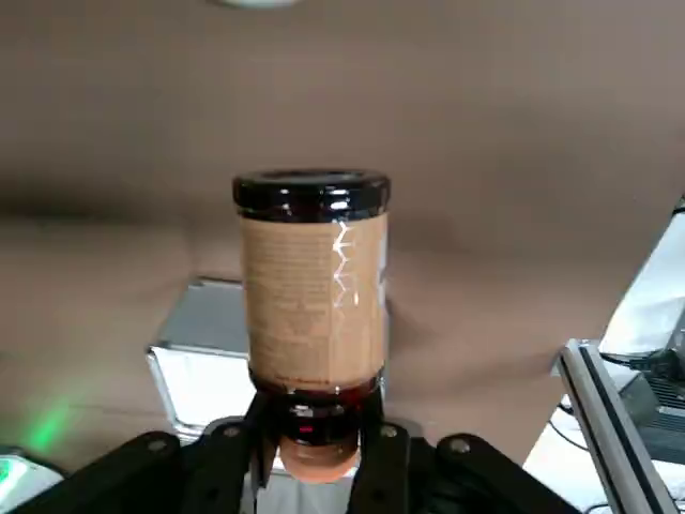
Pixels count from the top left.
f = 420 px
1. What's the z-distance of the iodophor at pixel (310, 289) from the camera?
Close to 10.6 cm.
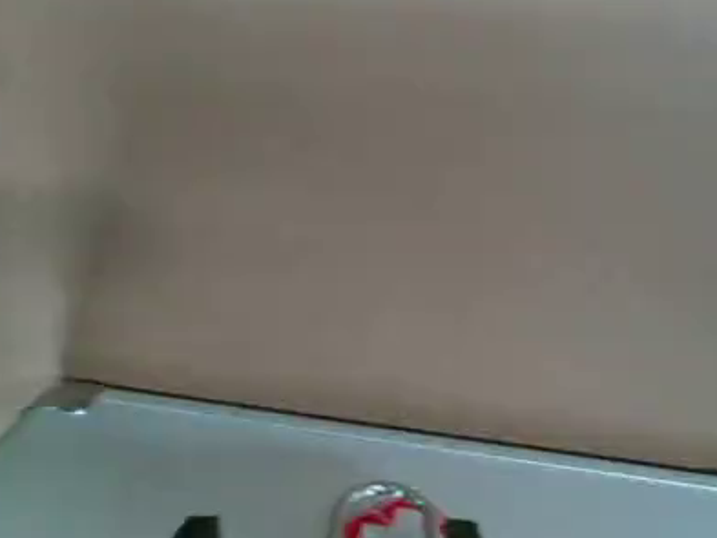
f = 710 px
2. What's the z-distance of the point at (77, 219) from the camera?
Close to 21.7 cm.
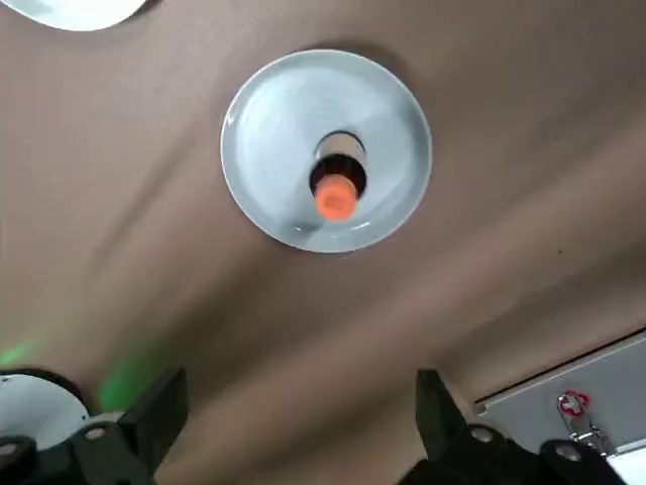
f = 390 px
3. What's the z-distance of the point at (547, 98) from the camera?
Close to 31.4 cm.
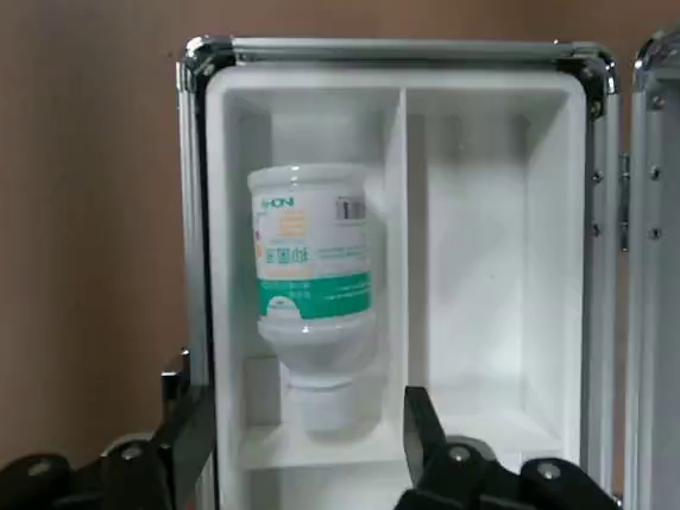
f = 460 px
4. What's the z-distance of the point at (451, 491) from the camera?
Close to 8.7 cm.
